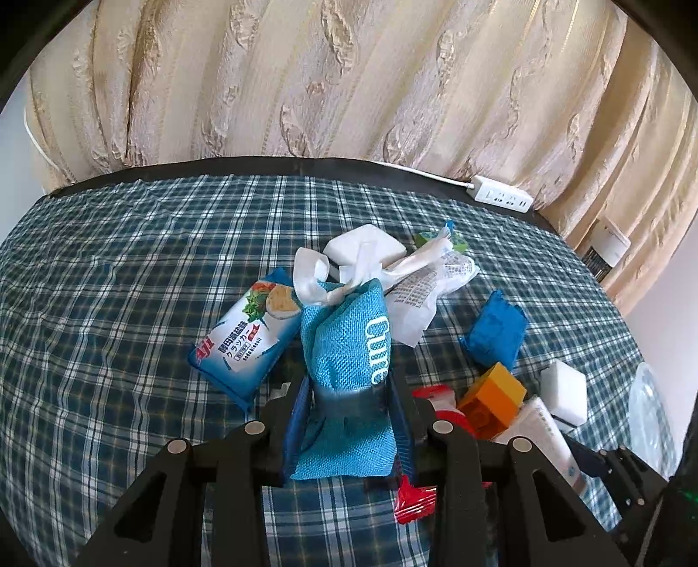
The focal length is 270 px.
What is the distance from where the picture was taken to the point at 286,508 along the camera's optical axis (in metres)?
0.108

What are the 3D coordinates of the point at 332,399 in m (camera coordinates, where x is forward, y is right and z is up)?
(0.107, -0.008, -0.038)

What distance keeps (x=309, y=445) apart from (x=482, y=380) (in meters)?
0.117

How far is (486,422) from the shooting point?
0.459 ft

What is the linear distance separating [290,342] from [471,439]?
0.382ft

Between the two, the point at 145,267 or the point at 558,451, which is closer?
the point at 558,451

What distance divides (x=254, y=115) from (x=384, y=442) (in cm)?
42.3

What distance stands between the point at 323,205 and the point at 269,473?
0.941 ft

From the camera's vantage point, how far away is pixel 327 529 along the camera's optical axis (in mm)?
104

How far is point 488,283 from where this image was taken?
272 millimetres

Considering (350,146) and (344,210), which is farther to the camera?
(350,146)

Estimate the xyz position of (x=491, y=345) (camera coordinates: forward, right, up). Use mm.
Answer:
(183, 107, -29)

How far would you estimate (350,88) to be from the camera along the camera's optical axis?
29.3cm

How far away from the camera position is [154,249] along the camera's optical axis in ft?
0.664

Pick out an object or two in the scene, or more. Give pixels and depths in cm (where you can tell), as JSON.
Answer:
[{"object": "checked tablecloth", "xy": [109, 305]}, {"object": "cracker packet", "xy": [244, 340], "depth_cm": 14.7}, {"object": "blue cloth roll", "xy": [349, 362], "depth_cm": 10.5}]

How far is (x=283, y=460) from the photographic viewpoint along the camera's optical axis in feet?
0.214

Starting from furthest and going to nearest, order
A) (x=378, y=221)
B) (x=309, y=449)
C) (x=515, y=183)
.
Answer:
1. (x=515, y=183)
2. (x=378, y=221)
3. (x=309, y=449)

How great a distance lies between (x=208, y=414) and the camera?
13.1 centimetres
